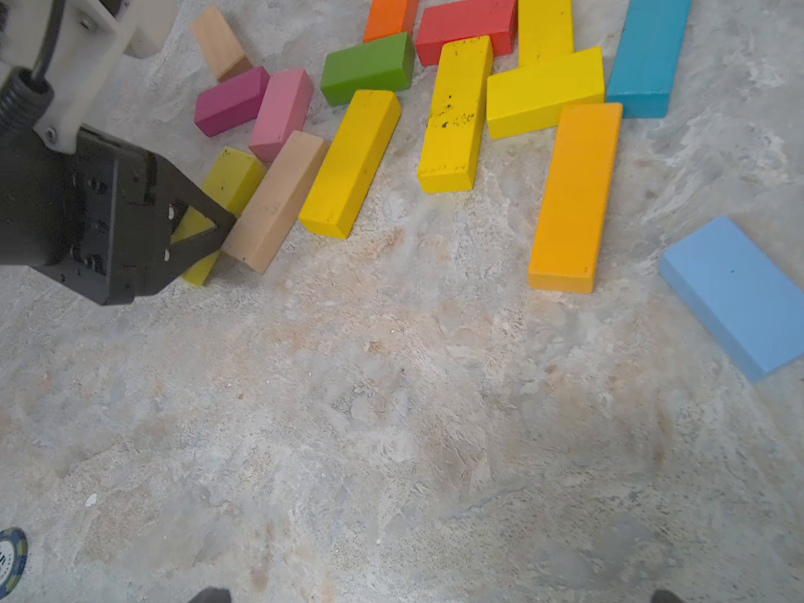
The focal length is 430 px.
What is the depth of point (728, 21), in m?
0.224
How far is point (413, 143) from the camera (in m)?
0.270
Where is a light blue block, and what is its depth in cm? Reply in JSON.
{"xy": [765, 321], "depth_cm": 16.4}
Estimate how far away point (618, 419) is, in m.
0.185
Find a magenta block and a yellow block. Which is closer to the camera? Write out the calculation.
Magenta block: at (228, 105), depth ≈ 32.6 cm
Yellow block: at (560, 265), depth ≈ 19.8 cm
Depths: 19.8 < 32.6
Closer: yellow block
